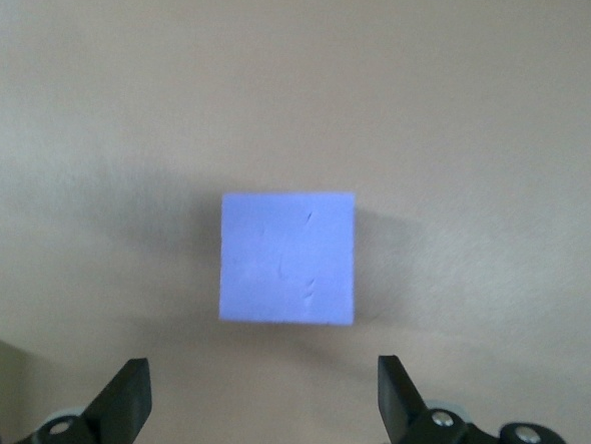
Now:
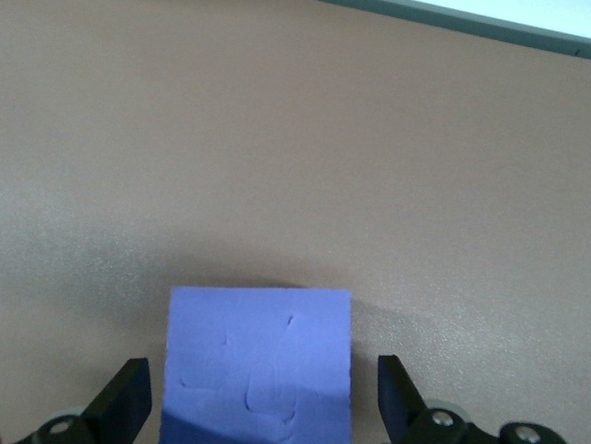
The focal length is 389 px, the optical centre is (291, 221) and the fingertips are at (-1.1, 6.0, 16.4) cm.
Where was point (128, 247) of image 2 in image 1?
[178, 169]
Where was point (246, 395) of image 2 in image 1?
[280, 266]
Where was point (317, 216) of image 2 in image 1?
[329, 142]
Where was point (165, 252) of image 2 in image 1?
[208, 173]
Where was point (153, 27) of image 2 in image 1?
out of view
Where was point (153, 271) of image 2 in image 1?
[199, 188]
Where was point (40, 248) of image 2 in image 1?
[106, 175]
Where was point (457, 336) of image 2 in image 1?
[441, 236]
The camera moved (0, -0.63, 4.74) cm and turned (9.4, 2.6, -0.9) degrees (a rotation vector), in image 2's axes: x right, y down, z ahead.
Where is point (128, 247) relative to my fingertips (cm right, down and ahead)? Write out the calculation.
In image 1: (178, 169)
Lens distortion: small
Without the rotation = (178, 169) rotated by (-9.4, -2.6, 0.9) degrees = (160, 231)
Shift in x = 160 − 128 = 32 px
Pixels from centre = 160 − 291 = -131 px
Depth = (focal length × move right − pixels from centre × move ahead) ÷ shift = (389 × 0 − (-131) × 4.74) ÷ 32 = (0 − (-620.94)) ÷ 32 = 620.94 ÷ 32 = 19.4 cm
Right of the camera = (x − centre x) × depth ÷ focal length = (128 − 291) × 19.4 ÷ 389 = -8.1 cm
Down from the camera = (y − centre y) × depth ÷ focal length = (247 − 221) × 19.4 ÷ 389 = 1.3 cm
From the fingertips = (right, down, depth) − fingertips = (-8.1, 1.3, 19.4) − (-1.1, 6.0, 16.4) = (-7.0, -4.7, 3.0) cm
Between the fingers? no
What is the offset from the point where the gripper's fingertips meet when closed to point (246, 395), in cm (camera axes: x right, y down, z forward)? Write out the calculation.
In image 1: (280, 266)
Lens distortion: small
Without the rotation = (280, 266) rotated by (-9.4, -2.6, 0.9) degrees = (260, 332)
Shift in y = 332 − 395 = -63 px
Pixels from centre = 332 − 221 = 111 px
Depth = (focal length × move down − pixels from centre × move ahead) ÷ shift = (389 × (-0.63) − 111 × 4.74) ÷ (-63) = (-245.07 − 526.14) ÷ (-63) = -771.21 ÷ (-63) = 12.2 cm
Right of the camera = (x − centre x) × depth ÷ focal length = (246 − 291) × 12.2 ÷ 389 = -1.4 cm
Down from the camera = (y − centre y) × depth ÷ focal length = (395 − 221) × 12.2 ÷ 389 = 5.5 cm
From the fingertips = (right, down, depth) − fingertips = (-1.4, 5.5, 12.2) − (-1.1, 6.0, 16.4) = (-0.3, -0.5, -4.2) cm
Between the fingers? maybe
